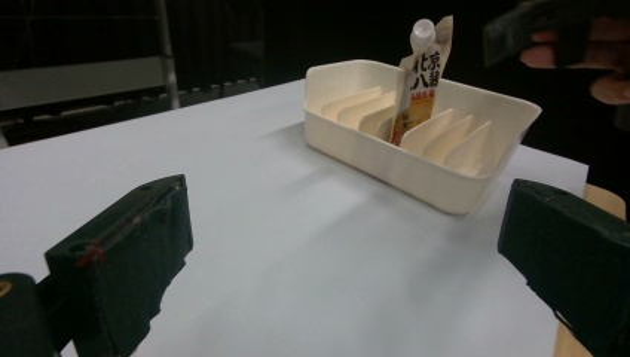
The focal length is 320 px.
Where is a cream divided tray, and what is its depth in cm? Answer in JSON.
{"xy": [445, 165], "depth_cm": 29.4}
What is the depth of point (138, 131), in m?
0.408
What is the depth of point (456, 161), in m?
0.325
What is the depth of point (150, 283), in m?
0.073
